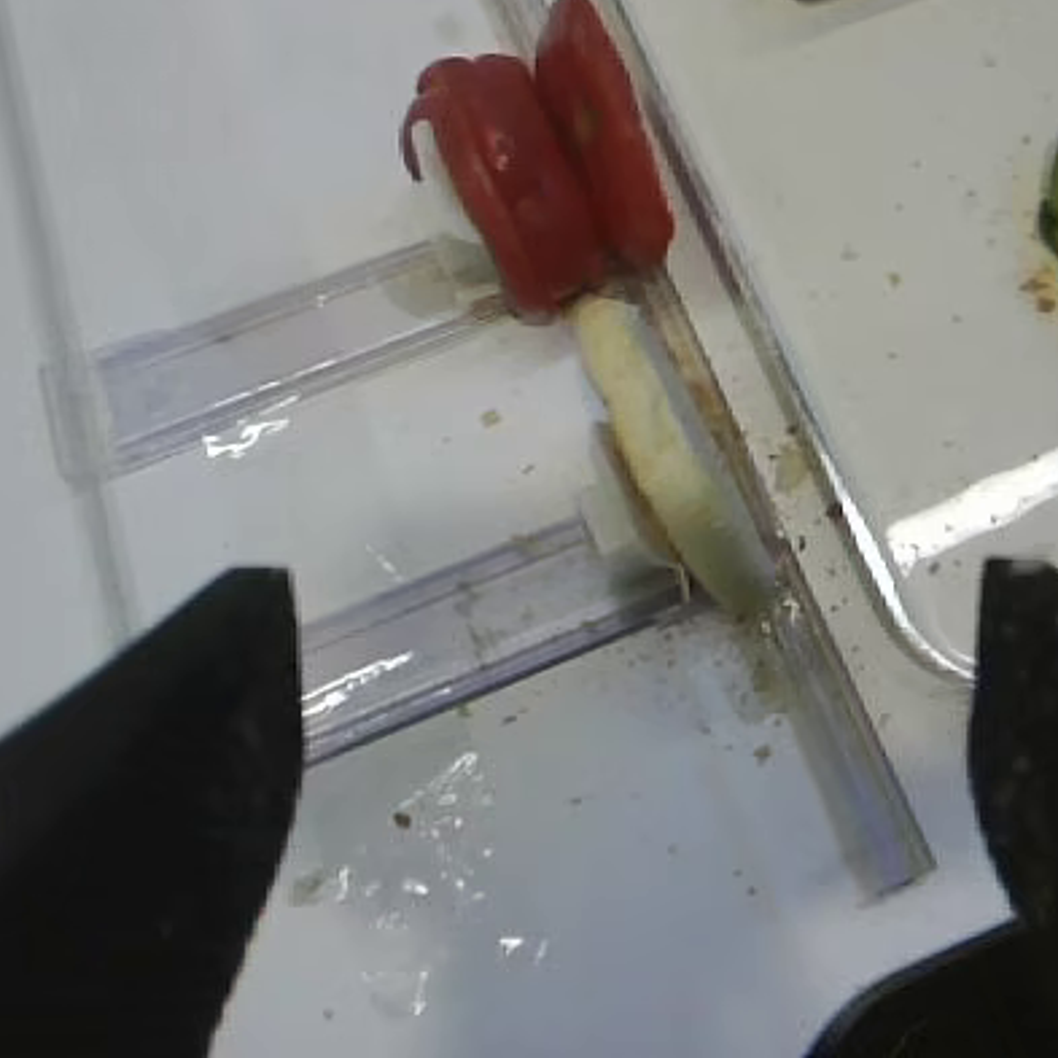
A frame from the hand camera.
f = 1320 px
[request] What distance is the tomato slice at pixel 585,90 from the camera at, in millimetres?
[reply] 359 mm
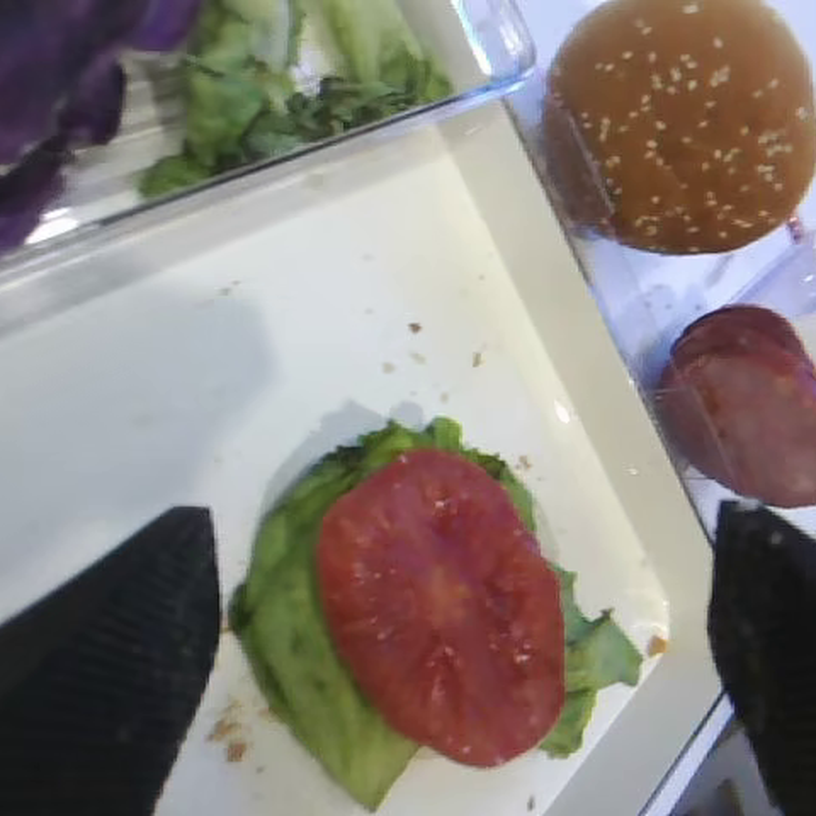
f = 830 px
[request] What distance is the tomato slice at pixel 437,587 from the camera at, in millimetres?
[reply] 207 mm
